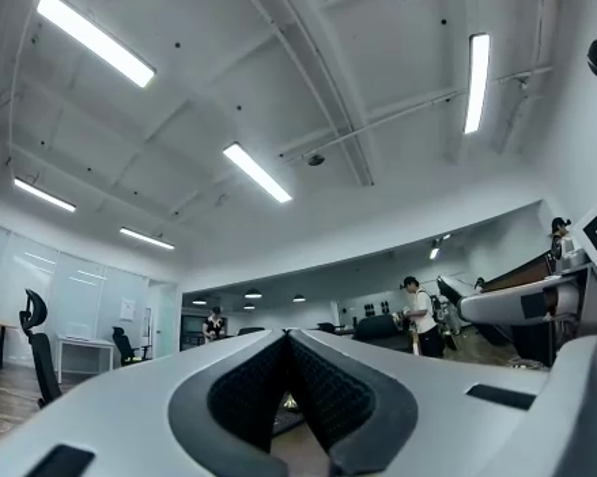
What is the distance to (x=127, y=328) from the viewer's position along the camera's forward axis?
3.700 metres

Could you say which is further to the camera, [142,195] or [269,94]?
[142,195]

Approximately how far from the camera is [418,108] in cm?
186.8

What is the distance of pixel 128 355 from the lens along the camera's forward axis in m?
3.030

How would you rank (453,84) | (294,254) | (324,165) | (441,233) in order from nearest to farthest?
(453,84), (441,233), (324,165), (294,254)

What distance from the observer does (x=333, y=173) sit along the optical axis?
364.0 cm

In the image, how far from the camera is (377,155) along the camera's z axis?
3.031 metres

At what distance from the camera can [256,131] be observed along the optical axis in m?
2.733

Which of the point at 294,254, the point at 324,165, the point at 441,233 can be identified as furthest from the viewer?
the point at 294,254

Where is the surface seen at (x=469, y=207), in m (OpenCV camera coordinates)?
(2.757, -0.470, 2.735)

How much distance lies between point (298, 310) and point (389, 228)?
373.8 cm

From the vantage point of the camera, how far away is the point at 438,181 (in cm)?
309.3

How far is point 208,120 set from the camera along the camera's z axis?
2463 mm

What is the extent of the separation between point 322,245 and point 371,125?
7.439 feet

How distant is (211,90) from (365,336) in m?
3.141

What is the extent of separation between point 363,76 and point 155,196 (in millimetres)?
4441

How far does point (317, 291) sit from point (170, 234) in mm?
4505

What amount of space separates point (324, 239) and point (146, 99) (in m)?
3.626

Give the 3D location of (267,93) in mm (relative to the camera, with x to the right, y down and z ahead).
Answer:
(-381, -1821, 2194)

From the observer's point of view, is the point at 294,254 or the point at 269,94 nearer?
the point at 269,94

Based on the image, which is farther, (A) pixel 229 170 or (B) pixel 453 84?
(A) pixel 229 170

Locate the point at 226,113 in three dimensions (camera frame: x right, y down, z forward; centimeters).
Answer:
(-97.5, -170.2, 240.6)

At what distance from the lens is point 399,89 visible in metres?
2.097
